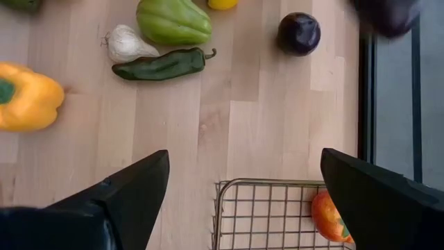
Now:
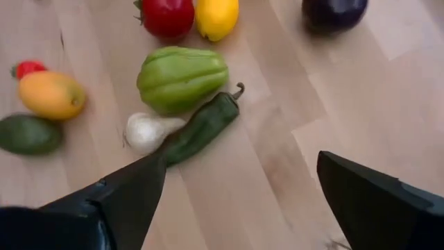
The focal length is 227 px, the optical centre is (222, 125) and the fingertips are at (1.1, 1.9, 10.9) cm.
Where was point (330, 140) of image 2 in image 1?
[251, 120]
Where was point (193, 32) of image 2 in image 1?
out of view
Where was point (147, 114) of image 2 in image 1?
[134, 32]
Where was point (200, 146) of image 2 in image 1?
[164, 77]
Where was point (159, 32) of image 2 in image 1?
out of view
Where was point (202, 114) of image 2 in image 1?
[177, 55]
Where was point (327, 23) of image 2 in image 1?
[289, 44]
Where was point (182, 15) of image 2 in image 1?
out of view
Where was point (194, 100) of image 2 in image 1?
[176, 42]
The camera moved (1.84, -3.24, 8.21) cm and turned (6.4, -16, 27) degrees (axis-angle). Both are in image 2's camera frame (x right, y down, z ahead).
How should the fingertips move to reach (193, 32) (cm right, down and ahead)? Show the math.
Match in image 1: out of view, so can't triangulate
Estimated depth ~ 30.5 cm
Right of the camera = (x - centre x) * depth / focal length = (193 - 222) * 30.5 / 227 = -3.9 cm
Down from the camera = (y - centre y) * depth / focal length = (32 - 125) * 30.5 / 227 = -12.5 cm
Offset = (right, down, depth) - fingertips = (-3.9, -12.5, 30.5) - (1.1, 1.9, 10.9) = (-5.0, -14.4, 19.6) cm
Between the fingers? no
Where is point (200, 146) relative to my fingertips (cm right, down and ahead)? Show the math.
Match in image 1: (164, 77)
Lens distortion: small
Corrected for the turn = (164, 77) rotated by (-6.4, 16, -27) degrees = (218, 119)
Parallax in y = 119 - 146 = -27 px
Pixels from centre = 119 - 125 = -6 px
Depth = (focal length * move down - pixels from centre * move ahead) / parallax = (227 * (-3.24) - (-6) * 8.21) / (-27) = (-735.48 - (-49.26)) / (-27) = -686.22 / (-27) = 25.4 cm
Right of the camera = (x - centre x) * depth / focal length = (200 - 222) * 25.4 / 227 = -2.5 cm
Down from the camera = (y - centre y) * depth / focal length = (146 - 125) * 25.4 / 227 = 2.3 cm
Offset = (right, down, depth) - fingertips = (-2.5, 2.3, 25.4) - (1.1, 1.9, 10.9) = (-3.6, 0.4, 14.5) cm
Between the fingers? no
